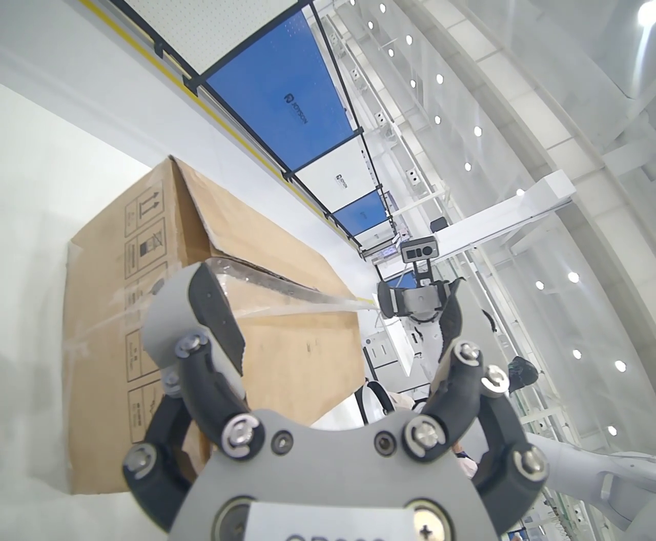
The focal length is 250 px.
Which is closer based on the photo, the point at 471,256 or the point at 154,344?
the point at 154,344

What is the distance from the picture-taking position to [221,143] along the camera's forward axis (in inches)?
77.73

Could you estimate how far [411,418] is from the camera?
0.207ft

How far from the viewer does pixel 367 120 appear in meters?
5.930

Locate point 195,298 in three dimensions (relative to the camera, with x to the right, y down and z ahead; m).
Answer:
(-0.048, 0.010, 0.084)

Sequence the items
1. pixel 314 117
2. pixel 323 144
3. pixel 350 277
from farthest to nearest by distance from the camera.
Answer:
pixel 350 277 > pixel 323 144 > pixel 314 117

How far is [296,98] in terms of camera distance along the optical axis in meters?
2.252

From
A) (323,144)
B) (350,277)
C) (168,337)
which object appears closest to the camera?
(168,337)

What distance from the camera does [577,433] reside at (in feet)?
15.499

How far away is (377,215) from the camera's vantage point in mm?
4566

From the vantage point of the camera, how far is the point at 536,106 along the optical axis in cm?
410.4

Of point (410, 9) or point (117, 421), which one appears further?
point (410, 9)

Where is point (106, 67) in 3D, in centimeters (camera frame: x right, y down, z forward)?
(-120.4, -107.5, 116.6)

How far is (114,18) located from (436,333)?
7.943 ft

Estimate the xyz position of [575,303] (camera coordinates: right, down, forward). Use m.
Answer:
(4.983, 0.670, 4.742)

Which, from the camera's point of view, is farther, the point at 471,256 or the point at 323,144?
the point at 471,256

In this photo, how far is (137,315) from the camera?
167 millimetres

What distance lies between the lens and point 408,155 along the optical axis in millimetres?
6424

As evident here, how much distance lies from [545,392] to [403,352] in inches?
234.73

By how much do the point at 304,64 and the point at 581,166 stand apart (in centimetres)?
487.3

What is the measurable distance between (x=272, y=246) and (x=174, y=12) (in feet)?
7.325

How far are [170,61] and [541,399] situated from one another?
328.86 inches

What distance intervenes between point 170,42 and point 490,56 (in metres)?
5.639
